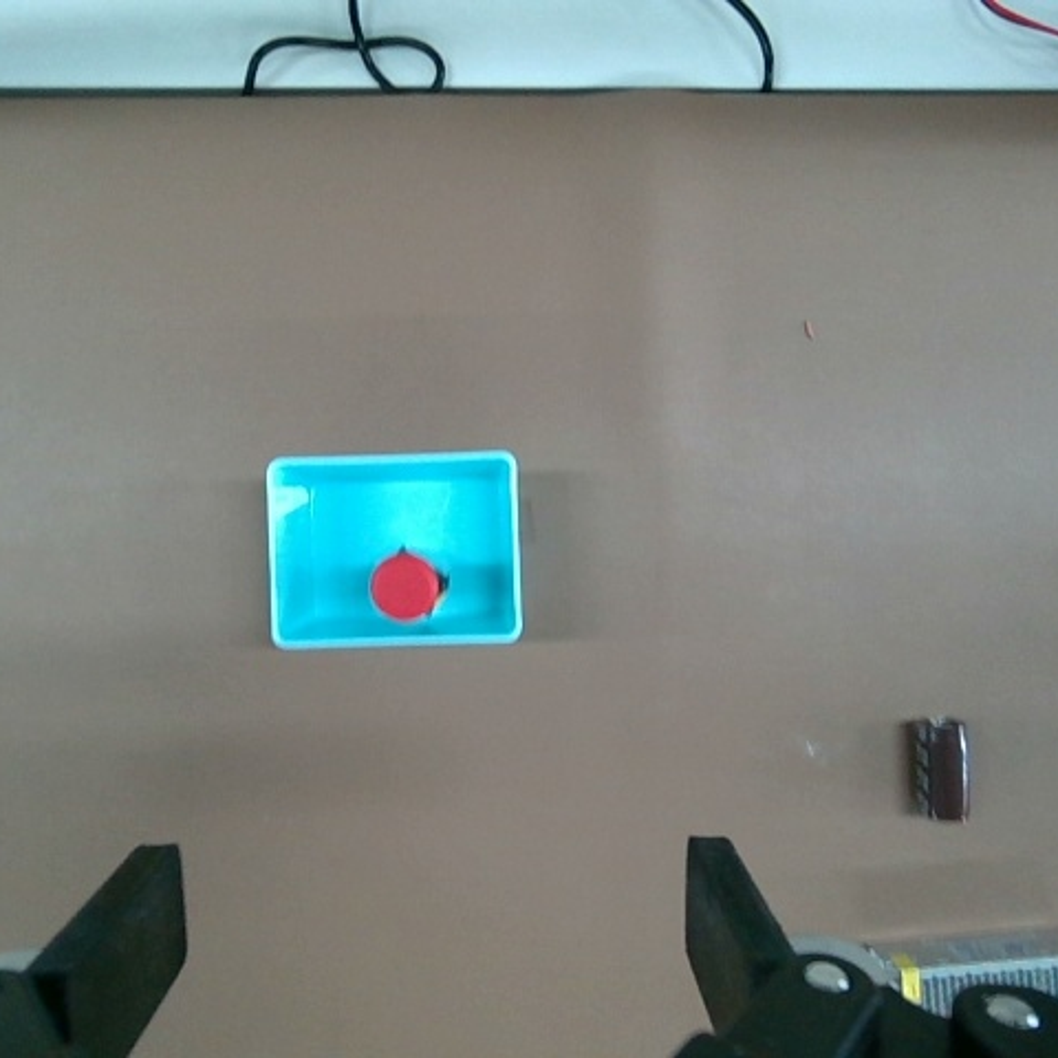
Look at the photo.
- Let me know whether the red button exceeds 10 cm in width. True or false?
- false
